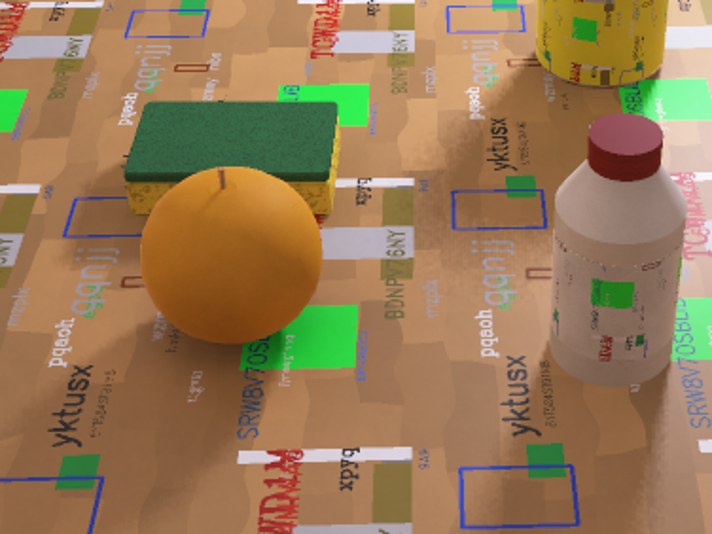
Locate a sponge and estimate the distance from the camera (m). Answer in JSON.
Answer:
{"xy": [235, 141], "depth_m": 0.752}

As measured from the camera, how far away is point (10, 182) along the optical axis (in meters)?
0.78

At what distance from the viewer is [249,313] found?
635 mm

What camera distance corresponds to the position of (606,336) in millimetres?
620

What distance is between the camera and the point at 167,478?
61.3 cm

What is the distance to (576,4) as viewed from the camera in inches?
31.12

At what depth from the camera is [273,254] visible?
0.63 metres

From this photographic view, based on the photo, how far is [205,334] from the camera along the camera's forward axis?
64.6cm

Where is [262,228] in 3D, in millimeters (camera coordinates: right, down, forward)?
(-39, -16, 630)

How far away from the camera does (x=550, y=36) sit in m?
0.82

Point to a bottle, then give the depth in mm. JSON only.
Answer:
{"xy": [616, 256], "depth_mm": 593}

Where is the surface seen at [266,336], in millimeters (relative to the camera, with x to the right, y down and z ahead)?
(-39, 30, 655)
